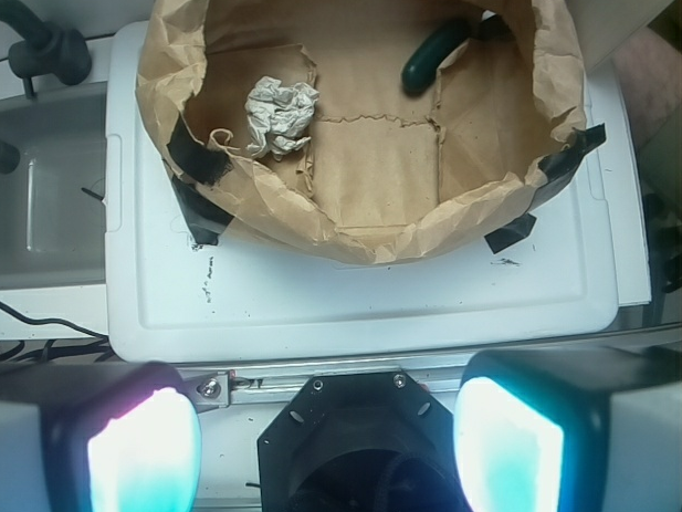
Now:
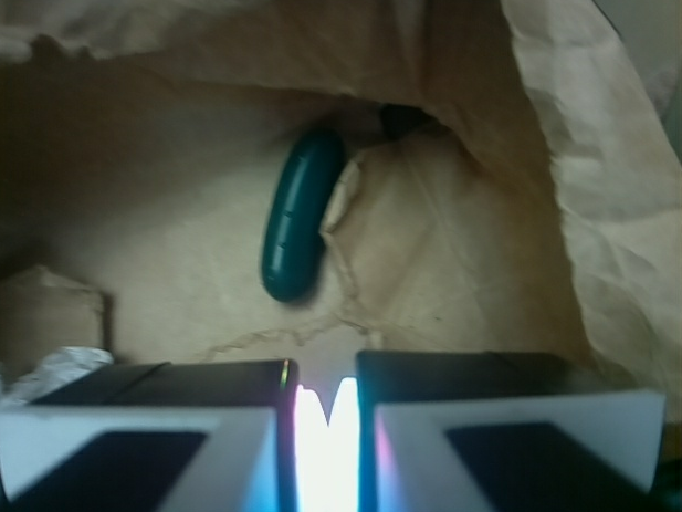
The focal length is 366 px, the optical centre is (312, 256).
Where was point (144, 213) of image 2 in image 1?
[343, 40]
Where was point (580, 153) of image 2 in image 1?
[540, 30]
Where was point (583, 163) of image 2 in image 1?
[540, 33]
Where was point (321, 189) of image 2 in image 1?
[439, 51]
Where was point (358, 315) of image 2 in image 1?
[436, 121]
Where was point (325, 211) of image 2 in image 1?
[437, 64]
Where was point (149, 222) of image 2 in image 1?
[345, 45]
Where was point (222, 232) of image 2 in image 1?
[380, 61]
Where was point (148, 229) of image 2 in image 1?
[343, 49]
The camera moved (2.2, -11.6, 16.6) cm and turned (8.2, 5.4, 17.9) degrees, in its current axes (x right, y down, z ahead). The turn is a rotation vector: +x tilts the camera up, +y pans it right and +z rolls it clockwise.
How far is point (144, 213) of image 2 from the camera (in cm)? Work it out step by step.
Match in image 1: (343, 40)
Lens distortion: small
Without the rotation = (343, 40) rotated by (-8.2, -5.4, -17.9) degrees = (252, 110)
Shift in x = 252 - 144 = 108 px
Pixels from centre = 252 - 312 = -60 px
Depth = (focal length · move right - pixels from centre · move ahead) / shift = (366 · 2.2 - (-60) · 16.6) / 108 = (805.2 - (-996)) / 108 = 1801.2 / 108 = 16.7 cm
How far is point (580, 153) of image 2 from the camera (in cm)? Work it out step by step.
Match in image 1: (540, 30)
Lens distortion: too large to triangulate
Depth ≈ 6.4 cm
